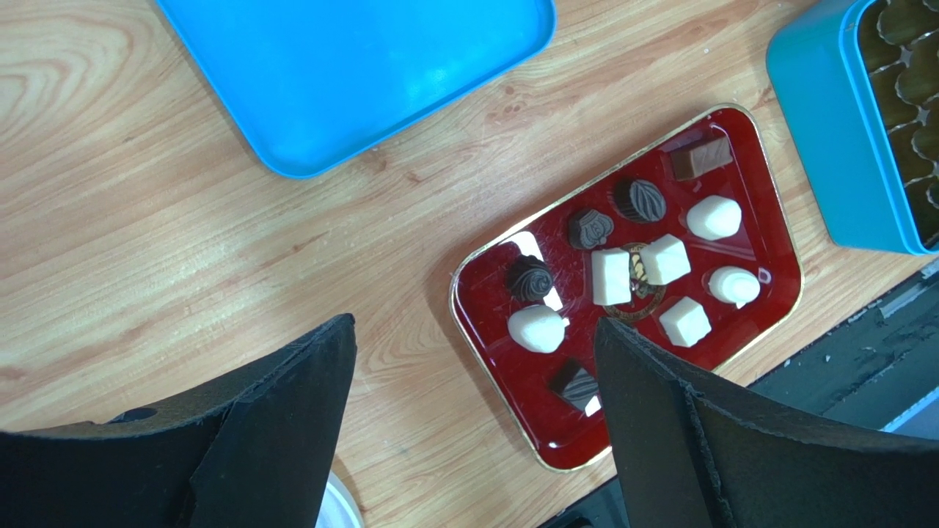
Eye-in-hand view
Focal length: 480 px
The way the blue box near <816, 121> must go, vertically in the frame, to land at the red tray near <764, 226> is down.
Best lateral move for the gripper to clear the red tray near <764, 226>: left.
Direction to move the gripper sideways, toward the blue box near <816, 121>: right.
